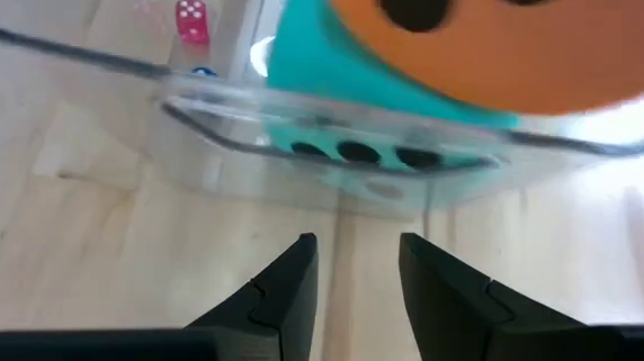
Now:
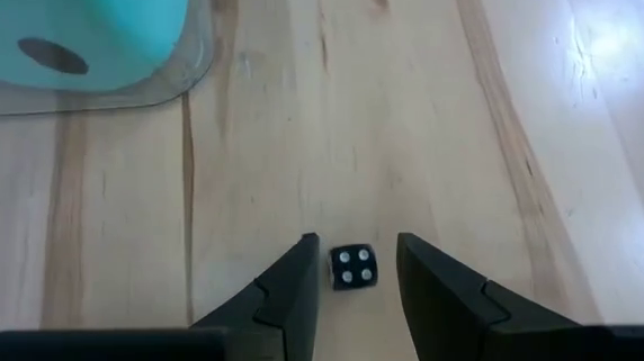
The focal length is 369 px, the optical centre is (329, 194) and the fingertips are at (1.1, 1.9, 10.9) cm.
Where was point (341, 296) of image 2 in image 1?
out of view
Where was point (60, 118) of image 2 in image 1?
[337, 214]
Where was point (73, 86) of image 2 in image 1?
[352, 188]
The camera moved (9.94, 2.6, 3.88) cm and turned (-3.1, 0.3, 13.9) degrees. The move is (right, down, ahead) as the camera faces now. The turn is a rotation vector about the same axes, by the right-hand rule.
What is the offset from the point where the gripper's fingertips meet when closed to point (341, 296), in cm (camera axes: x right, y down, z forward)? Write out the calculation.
Match in image 1: out of view, so can't triangulate
Estimated depth ≈ 12.3 cm
Right of the camera = (x - centre x) * depth / focal length = (341 - 329) * 12.3 / 369 = 0.4 cm
Down from the camera = (y - centre y) * depth / focal length = (296 - 194) * 12.3 / 369 = 3.4 cm
Offset = (right, down, depth) - fingertips = (0.4, 3.4, 12.3) - (1.1, 1.9, 10.9) = (-0.7, 1.5, 1.4) cm
Would the fingertips close on that exact spot? no
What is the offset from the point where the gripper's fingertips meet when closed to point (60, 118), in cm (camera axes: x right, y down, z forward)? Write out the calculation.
Match in image 1: (337, 214)
Lens distortion: small
With the camera's turn undone = (337, 214) rotated by (3.1, -0.3, -13.9) degrees = (337, 192)
Parallax in x = 337 - 60 = 277 px
Pixels from centre = 337 - 329 = 8 px
Depth = (focal length * move right - pixels from centre * move ahead) / parallax = (369 * 9.94 - 8 * 3.88) / 277 = (3667.86 - 31.04) / 277 = 3636.82 / 277 = 13.1 cm
Right of the camera ≈ -9.7 cm
Down from the camera ≈ -2.8 cm
Offset = (right, down, depth) - fingertips = (-9.7, -2.8, 13.1) - (1.1, 1.9, 10.9) = (-10.8, -4.7, 2.2) cm
Would the fingertips close on that exact spot? no
